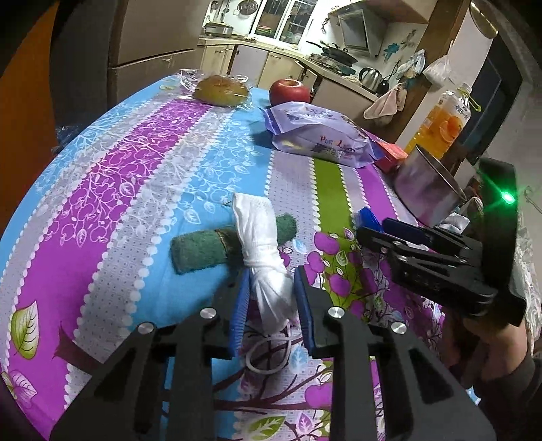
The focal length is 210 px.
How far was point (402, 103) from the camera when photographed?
986 mm

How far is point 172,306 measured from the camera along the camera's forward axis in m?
0.113

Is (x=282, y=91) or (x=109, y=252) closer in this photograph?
(x=109, y=252)

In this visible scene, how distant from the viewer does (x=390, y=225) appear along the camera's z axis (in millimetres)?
212

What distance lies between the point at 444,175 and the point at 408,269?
346 mm

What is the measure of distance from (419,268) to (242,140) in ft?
0.787

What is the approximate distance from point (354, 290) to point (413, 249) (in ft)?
0.204

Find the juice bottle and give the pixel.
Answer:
[446,122]

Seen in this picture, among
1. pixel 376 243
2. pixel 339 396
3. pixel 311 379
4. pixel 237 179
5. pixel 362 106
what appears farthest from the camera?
pixel 362 106

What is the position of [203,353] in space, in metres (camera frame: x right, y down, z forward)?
(-0.022, 0.041, 0.054)

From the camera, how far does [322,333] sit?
6.8 cm

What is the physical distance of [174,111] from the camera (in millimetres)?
256

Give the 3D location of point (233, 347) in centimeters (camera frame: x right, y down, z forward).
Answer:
(-1.4, 4.3, 6.3)

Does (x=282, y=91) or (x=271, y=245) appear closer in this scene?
(x=271, y=245)

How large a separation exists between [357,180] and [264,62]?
2.659 m

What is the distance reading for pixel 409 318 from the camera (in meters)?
0.162

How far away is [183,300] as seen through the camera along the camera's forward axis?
11.8 cm

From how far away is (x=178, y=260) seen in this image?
123 mm
